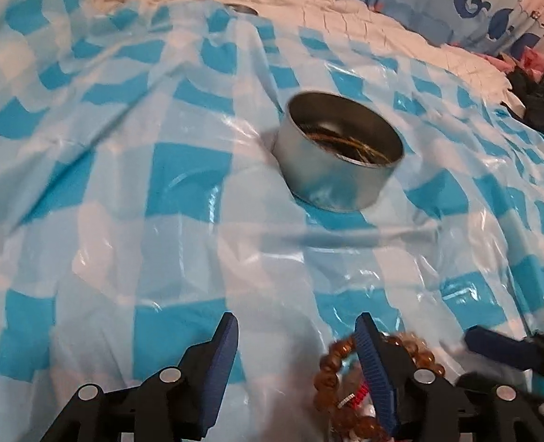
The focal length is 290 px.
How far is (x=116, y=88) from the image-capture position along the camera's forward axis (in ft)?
0.674

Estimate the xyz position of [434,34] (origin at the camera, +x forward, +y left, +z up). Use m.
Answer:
(0.768, -0.564, 0.698)

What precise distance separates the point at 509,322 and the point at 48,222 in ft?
1.171

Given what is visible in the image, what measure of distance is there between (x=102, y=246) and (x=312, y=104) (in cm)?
19.7

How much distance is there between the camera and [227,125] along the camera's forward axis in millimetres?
225

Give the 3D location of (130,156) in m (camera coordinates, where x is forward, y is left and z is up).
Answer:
(0.187, 0.102, 0.048)

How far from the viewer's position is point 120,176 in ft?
0.594

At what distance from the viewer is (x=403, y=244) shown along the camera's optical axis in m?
0.207

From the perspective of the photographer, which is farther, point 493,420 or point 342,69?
point 342,69

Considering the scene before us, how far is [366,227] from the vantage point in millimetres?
200

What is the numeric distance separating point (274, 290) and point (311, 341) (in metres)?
0.037

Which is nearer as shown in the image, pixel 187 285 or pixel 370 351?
pixel 370 351

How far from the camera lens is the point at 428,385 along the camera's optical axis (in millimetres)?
63

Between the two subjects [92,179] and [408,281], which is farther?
[408,281]

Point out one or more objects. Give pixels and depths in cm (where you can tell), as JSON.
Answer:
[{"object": "blue-and-white checked plastic sheet", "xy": [108, 176], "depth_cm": 17.8}, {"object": "round metal tin", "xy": [339, 150]}, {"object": "white quilt", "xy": [391, 25], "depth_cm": 73.7}]

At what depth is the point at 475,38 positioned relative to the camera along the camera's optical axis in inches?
32.42

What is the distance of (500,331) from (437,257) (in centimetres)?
8.5

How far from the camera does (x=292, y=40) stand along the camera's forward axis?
0.465 m
